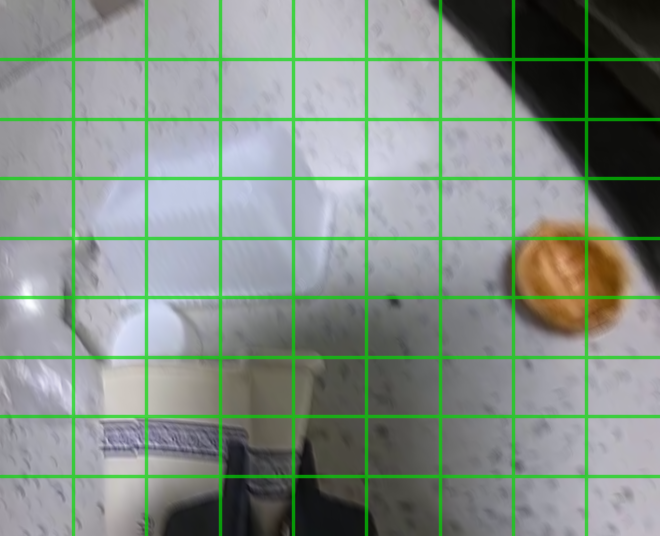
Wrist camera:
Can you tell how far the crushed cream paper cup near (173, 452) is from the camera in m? 0.139 meters
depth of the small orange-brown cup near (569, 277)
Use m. 0.162 meters
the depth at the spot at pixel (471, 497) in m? 0.146 meters
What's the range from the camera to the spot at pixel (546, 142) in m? 0.200 meters
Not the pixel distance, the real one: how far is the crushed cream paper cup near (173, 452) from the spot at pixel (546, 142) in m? 0.171 meters
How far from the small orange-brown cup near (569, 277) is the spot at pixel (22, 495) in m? 0.215 meters
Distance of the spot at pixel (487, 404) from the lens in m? 0.159 meters
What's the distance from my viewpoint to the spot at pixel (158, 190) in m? 0.176 meters
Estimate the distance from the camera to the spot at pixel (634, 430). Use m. 0.142 meters
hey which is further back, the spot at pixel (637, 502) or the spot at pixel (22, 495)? the spot at pixel (22, 495)
